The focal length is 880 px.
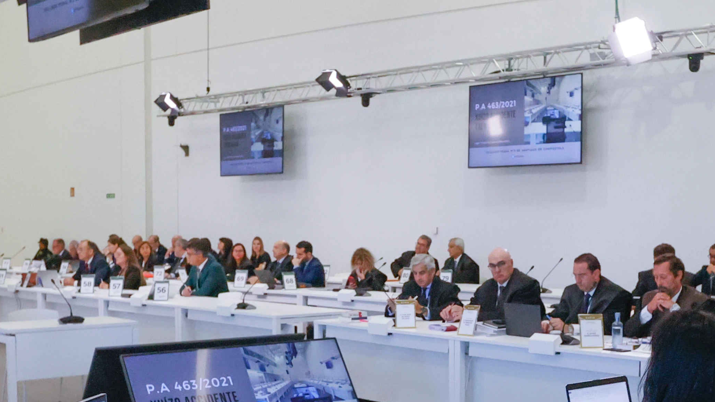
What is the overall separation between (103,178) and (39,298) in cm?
557

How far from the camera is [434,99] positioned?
1049 centimetres

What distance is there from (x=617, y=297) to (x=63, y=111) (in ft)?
37.9

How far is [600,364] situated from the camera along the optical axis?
482 cm

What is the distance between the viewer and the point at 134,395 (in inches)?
125

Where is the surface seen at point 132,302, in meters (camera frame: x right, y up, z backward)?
(-2.01, -0.91, -7.71)

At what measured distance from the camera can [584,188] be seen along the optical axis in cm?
933

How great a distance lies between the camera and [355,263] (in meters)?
8.96

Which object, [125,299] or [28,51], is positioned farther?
[28,51]

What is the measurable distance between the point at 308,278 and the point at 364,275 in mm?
1220

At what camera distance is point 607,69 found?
30.2 ft

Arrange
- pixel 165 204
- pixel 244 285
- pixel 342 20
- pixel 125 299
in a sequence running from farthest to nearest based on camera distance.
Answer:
pixel 165 204 → pixel 342 20 → pixel 244 285 → pixel 125 299

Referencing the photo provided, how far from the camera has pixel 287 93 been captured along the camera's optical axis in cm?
1182

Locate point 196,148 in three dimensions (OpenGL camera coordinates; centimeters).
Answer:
(-241, 78, -1308)

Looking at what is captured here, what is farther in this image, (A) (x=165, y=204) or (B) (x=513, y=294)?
(A) (x=165, y=204)

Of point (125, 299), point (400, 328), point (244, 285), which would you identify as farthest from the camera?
point (244, 285)

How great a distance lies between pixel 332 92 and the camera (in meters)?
11.1

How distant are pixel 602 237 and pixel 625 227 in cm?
26

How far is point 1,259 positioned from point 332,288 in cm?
567

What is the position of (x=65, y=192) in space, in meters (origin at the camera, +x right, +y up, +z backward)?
(-5.09, 0.16, -15.02)

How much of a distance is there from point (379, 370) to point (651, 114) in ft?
14.6

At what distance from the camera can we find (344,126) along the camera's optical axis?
11445 millimetres

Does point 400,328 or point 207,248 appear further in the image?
point 207,248
